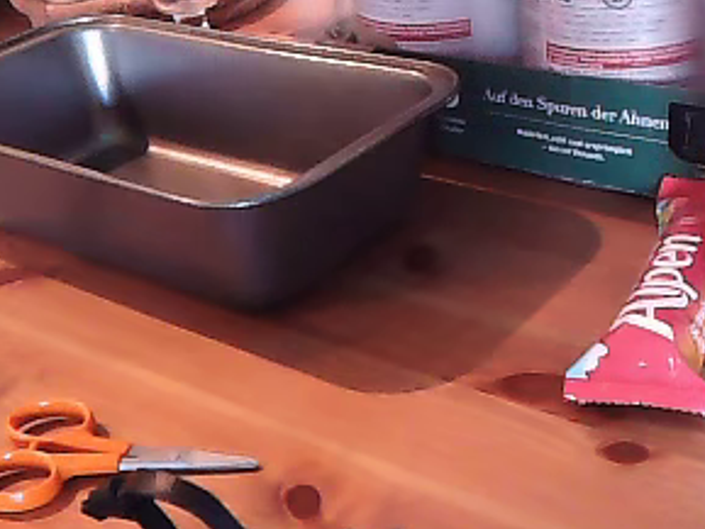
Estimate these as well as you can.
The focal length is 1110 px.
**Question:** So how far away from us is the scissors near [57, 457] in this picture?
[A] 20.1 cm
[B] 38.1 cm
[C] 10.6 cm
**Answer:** B

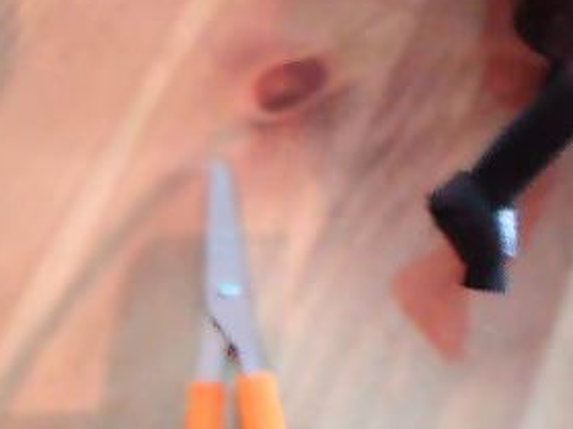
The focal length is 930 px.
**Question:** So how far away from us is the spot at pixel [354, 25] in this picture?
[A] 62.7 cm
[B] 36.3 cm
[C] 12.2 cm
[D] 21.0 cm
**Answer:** D

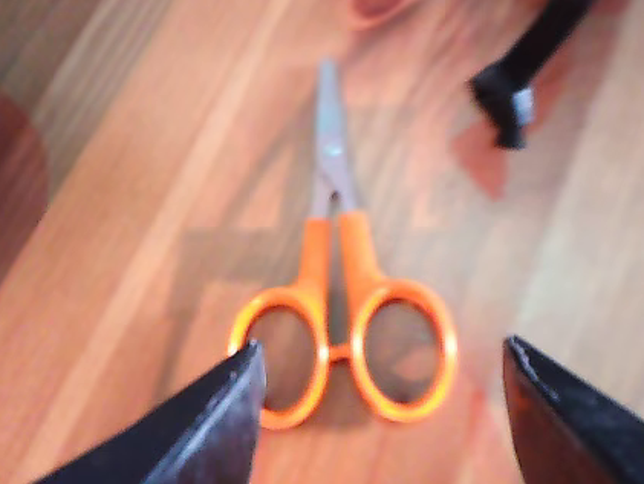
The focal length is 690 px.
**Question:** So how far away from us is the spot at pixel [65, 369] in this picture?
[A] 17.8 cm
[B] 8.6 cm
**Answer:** A

